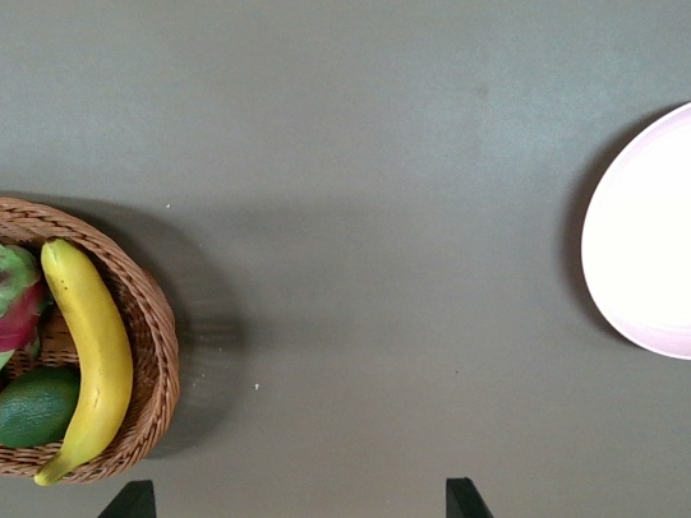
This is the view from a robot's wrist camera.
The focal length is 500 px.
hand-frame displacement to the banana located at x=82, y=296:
Left 18.4 cm, up 4.3 cm, forward 22.9 cm
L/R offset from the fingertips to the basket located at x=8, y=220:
Left 23.8 cm
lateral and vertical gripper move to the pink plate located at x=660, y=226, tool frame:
Right 26.3 cm, up 9.7 cm
